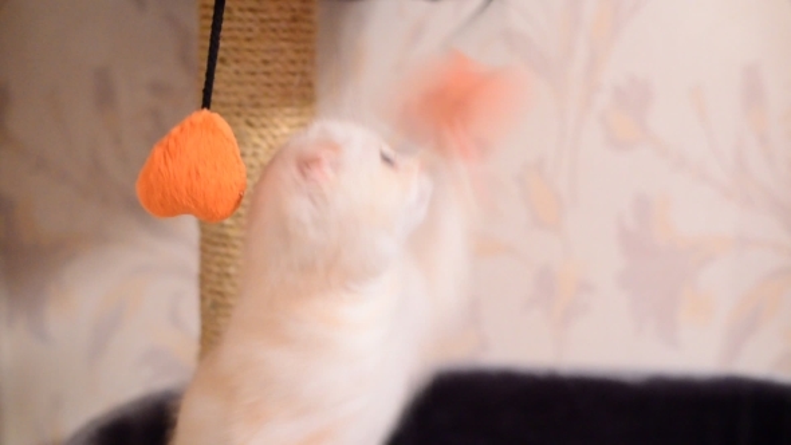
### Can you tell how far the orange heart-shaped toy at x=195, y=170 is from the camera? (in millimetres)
420 millimetres

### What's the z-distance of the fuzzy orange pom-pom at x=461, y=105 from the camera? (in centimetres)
45.3 centimetres

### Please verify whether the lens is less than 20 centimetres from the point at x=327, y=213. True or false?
false

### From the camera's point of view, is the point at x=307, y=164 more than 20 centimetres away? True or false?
true

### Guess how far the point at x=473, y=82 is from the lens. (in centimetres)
45.2 centimetres

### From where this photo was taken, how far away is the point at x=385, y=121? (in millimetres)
483 millimetres

